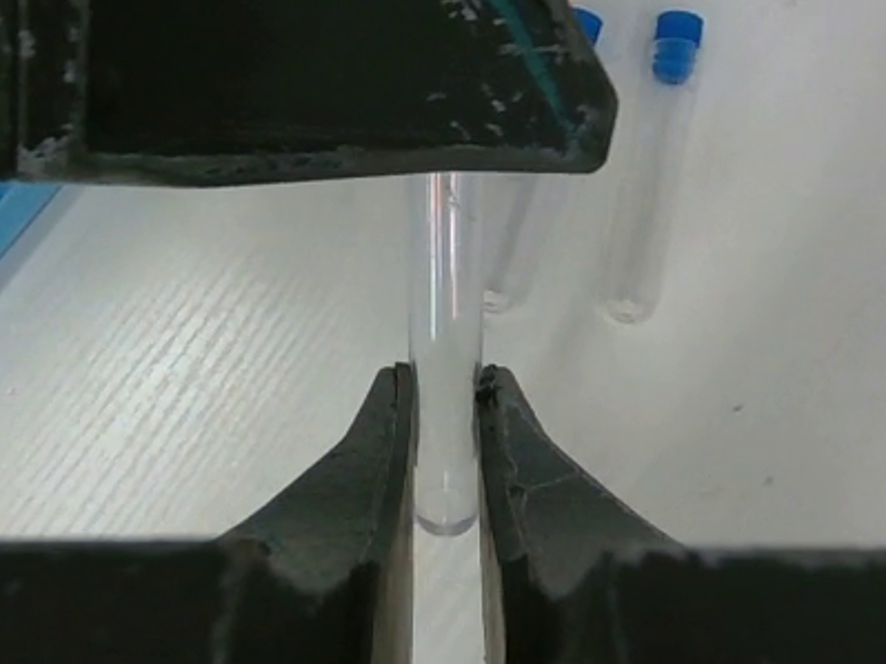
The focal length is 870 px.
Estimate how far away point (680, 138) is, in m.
0.24
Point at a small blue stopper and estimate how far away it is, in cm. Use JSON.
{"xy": [676, 27], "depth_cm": 23.0}
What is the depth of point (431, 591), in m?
0.23
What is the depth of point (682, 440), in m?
0.23
